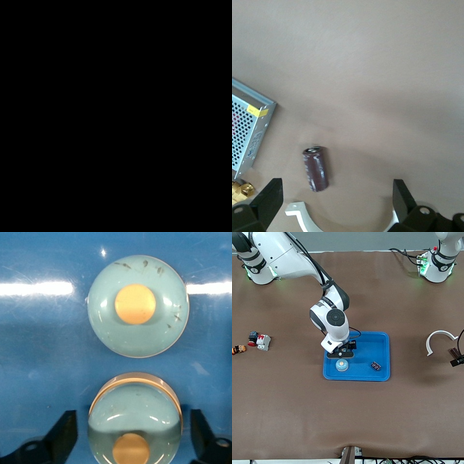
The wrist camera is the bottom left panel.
Q: How much up or down, in tool terms, separates the jaws' aim from the pot lid located at 138,305?
[a] up: 8.0 cm
[b] down: 8.0 cm
A: a
Q: How far laterally do the gripper fingers have to travel to be aligned with the pot lid located at 138,305?
A: Right: 0.6 cm
